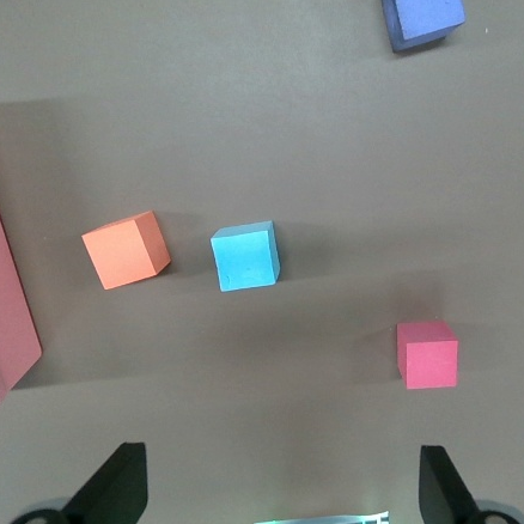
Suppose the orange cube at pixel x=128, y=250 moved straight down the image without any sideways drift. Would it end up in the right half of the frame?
no
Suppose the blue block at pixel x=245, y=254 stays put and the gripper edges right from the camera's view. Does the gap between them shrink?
no
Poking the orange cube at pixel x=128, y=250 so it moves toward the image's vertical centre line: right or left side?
left
